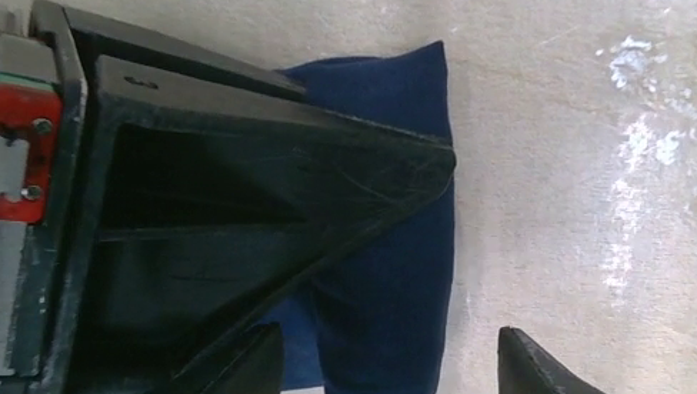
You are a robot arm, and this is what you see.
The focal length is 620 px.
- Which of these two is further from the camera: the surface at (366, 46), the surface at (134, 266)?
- the surface at (366, 46)
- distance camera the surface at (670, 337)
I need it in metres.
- 0.176 m
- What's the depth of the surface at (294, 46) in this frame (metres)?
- 0.163 m
